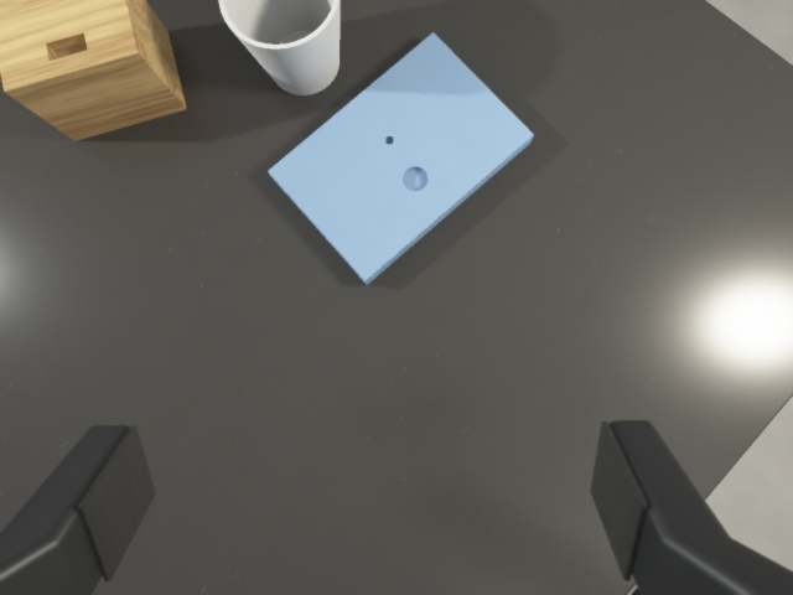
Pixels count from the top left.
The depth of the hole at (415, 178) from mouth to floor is 0.5 cm.
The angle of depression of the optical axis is 81°.
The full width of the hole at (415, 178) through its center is 1.9 cm.
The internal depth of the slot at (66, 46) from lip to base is 1.1 cm.
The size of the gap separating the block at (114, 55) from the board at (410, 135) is 9.0 cm.
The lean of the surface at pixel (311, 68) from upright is 8°.
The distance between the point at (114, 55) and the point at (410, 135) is 20.3 cm.
